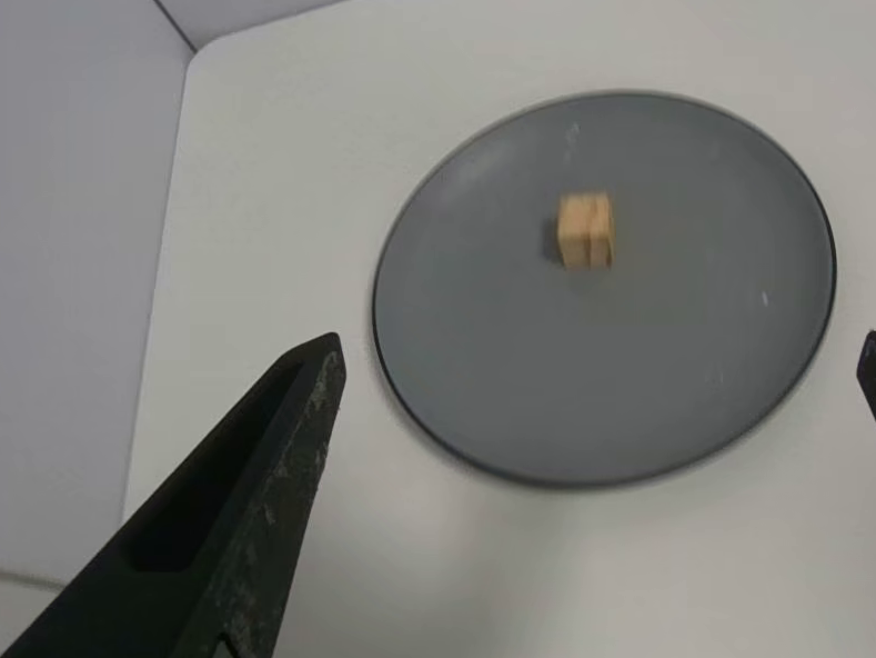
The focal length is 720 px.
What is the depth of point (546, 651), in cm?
30.1
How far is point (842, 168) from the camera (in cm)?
37.0
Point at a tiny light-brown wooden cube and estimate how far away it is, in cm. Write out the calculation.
Location: (586, 217)
Edge pixels: (584, 194), (587, 267)
Span in pixels = √((587 − 584)² + (267 − 194)²) = 73 px
Physical span ≈ 3.6 cm
Distance = focal length × physical span / span in pixels = 720 × 3.6 / 73 = 35.5 cm
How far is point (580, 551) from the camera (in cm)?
31.5
